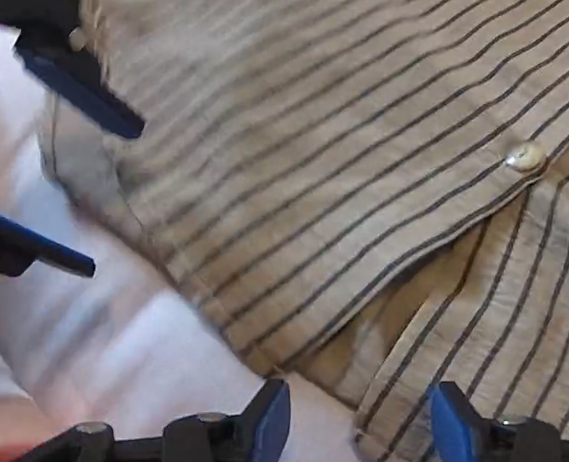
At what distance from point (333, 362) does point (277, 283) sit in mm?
37

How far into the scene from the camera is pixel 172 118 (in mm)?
249

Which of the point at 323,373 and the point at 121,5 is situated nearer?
the point at 323,373

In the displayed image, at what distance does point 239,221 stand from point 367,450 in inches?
4.03

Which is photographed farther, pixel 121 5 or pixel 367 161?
pixel 121 5

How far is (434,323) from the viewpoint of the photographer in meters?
0.20

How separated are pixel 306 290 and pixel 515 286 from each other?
8.1 cm

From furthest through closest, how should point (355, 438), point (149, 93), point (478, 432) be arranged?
point (149, 93) → point (355, 438) → point (478, 432)

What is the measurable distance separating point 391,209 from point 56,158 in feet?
0.52

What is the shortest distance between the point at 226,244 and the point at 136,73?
10.8 cm

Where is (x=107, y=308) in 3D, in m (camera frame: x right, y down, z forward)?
(-0.075, 0.032, 0.226)

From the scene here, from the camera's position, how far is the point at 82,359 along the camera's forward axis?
0.717ft

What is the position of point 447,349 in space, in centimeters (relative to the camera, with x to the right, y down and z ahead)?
(5.9, 4.3, 19.3)

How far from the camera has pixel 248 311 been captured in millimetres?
212

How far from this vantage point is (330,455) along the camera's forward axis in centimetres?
19.4

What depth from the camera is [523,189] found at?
211 millimetres

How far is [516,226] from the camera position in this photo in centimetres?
20.7

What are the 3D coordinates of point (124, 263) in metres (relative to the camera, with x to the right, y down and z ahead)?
(-0.069, 0.013, 0.233)

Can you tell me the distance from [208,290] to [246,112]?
0.265ft

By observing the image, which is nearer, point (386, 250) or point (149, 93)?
point (386, 250)

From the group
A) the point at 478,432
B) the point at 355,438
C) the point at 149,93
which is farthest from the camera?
the point at 149,93

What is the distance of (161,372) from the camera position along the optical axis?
213mm

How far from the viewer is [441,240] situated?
205mm
